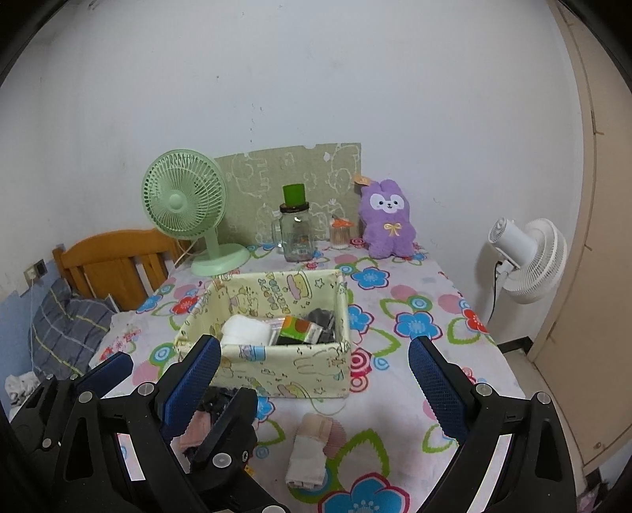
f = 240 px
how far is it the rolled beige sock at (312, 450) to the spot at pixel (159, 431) 0.204 m
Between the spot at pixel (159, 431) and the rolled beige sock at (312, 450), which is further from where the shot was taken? the rolled beige sock at (312, 450)
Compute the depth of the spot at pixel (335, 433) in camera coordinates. 0.226 m
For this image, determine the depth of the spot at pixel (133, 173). 0.620 m
